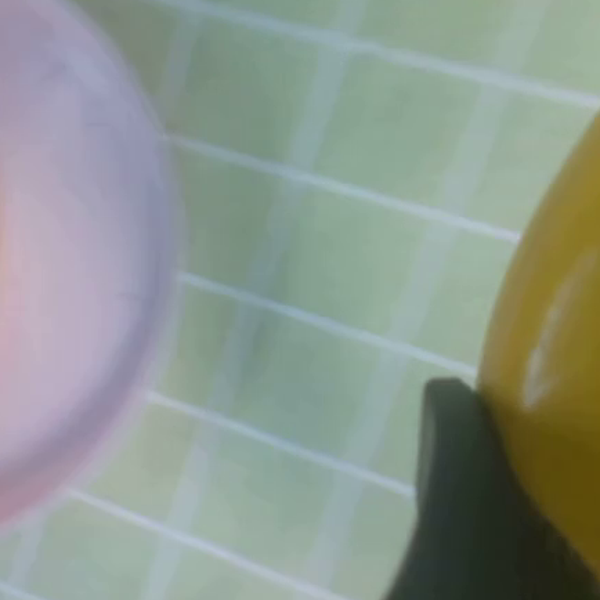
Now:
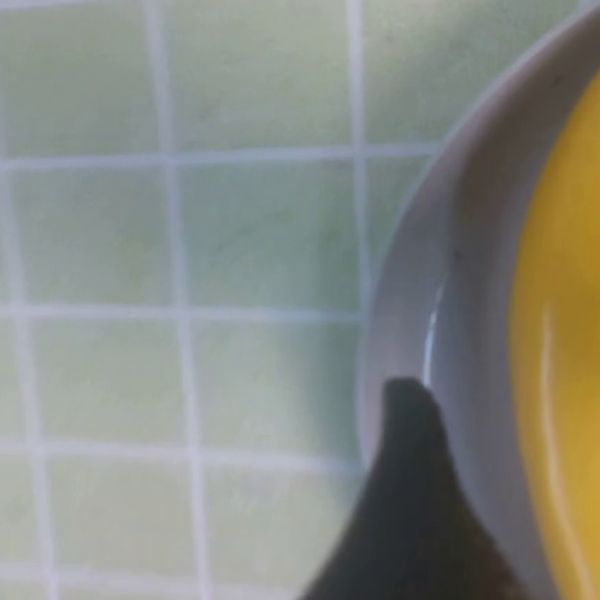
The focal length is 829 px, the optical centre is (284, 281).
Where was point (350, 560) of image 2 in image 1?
on the gripper
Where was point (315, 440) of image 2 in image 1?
out of view
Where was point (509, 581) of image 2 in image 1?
on the gripper
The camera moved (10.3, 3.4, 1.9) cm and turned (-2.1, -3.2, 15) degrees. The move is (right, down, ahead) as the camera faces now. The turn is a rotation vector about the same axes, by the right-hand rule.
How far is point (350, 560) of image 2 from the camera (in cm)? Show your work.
Match in image 1: it moves with the camera, so can't triangulate
Depth by eye ≈ 7.2 cm
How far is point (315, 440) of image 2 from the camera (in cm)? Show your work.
Match in image 1: out of view, so can't triangulate
Depth by eye ≈ 22.7 cm
